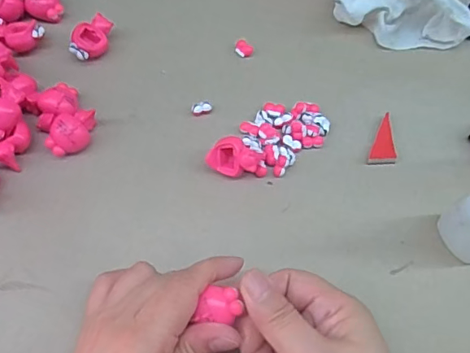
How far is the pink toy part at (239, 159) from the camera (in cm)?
32.3
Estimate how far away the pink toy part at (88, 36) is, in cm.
36.8
